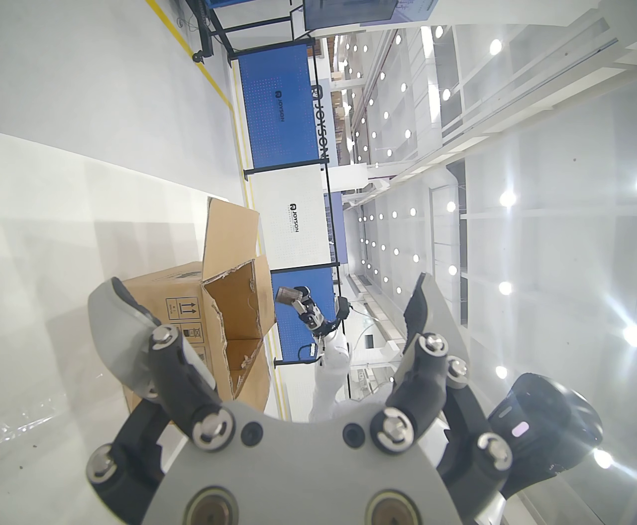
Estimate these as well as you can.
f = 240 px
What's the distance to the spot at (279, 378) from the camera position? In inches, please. 149.5
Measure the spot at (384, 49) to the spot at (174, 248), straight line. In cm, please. 667.3
